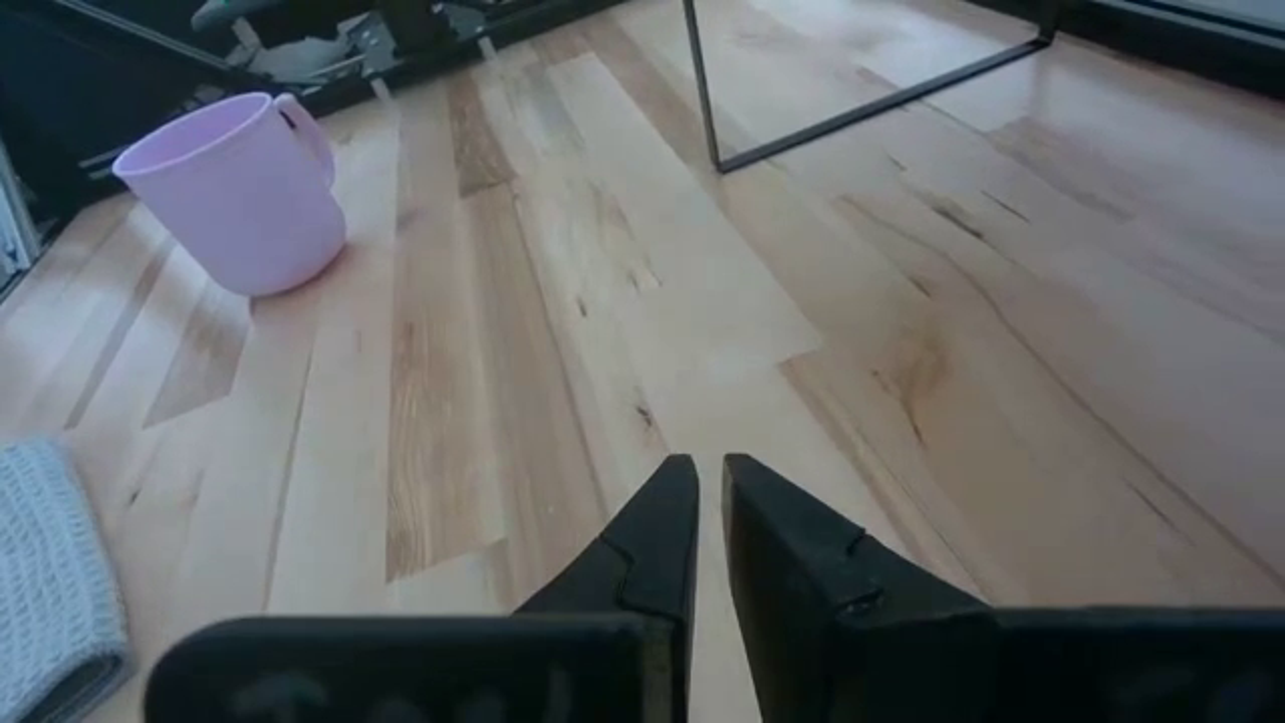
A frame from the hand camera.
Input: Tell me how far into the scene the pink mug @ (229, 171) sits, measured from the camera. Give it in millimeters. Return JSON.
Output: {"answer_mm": 330}
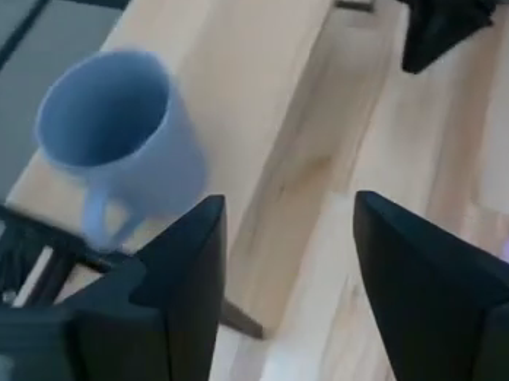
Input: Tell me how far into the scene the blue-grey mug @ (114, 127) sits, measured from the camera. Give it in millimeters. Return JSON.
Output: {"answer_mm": 338}
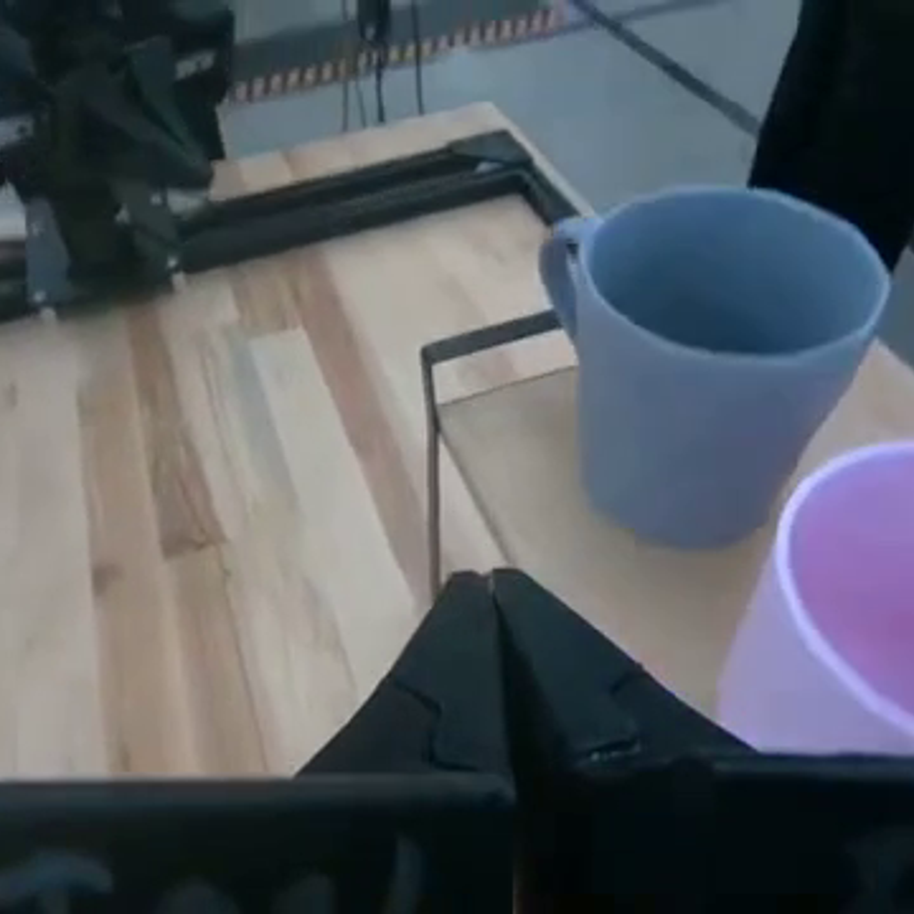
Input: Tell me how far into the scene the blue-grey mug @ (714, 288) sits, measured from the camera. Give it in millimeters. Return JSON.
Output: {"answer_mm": 292}
